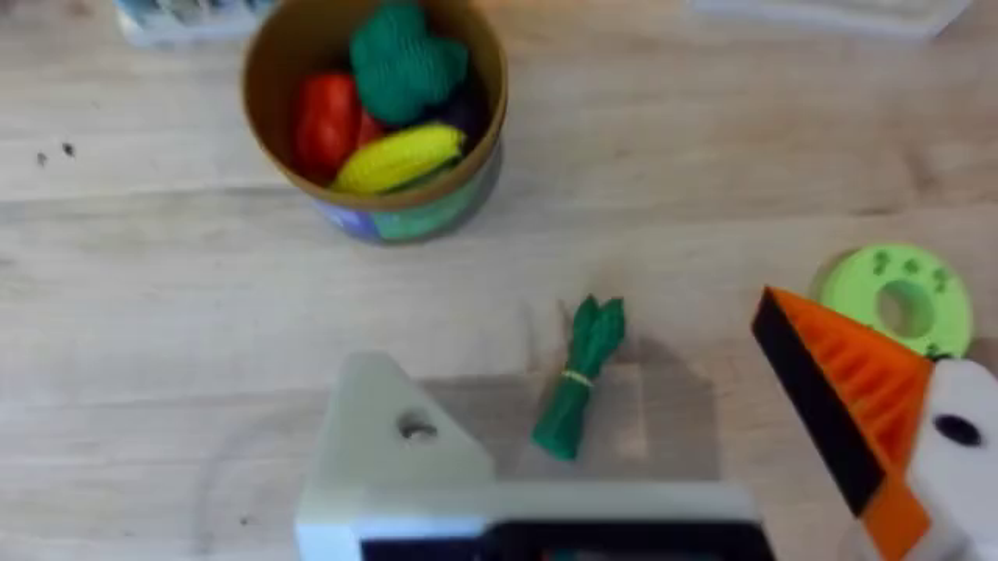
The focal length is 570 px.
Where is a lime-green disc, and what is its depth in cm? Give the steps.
Pixel: (892, 273)
Opposite edges: (842, 261), (972, 327)
Span in pixels = sqrt((972 - 842)^2 + (327 - 261)^2) = 146 px
Actual span: about 8.8 cm
Depth = focal length * actual span / span in pixels = 570 * 8.8 / 146 = 34.4 cm
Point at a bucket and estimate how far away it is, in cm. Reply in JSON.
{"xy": [300, 47], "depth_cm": 33.1}
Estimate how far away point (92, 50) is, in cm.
41.0
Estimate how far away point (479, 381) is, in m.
0.363
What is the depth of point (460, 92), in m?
0.329
